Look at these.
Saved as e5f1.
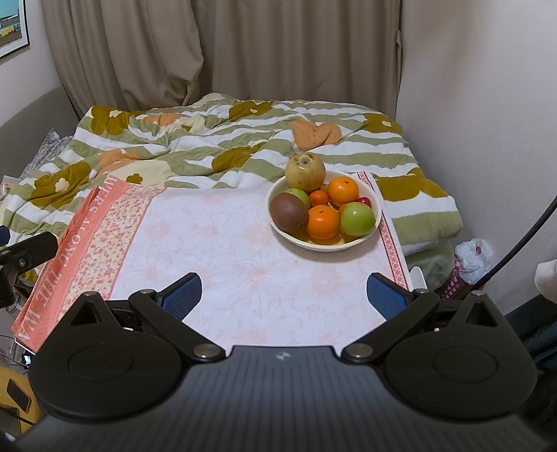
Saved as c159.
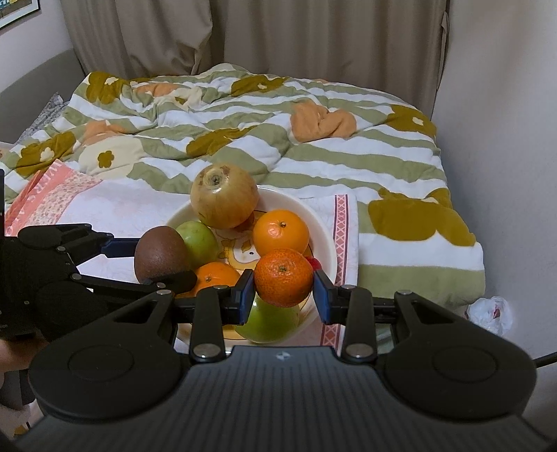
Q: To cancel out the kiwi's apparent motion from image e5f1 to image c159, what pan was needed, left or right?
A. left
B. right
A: A. left
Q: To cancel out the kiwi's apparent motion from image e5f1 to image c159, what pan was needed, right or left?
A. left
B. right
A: A. left
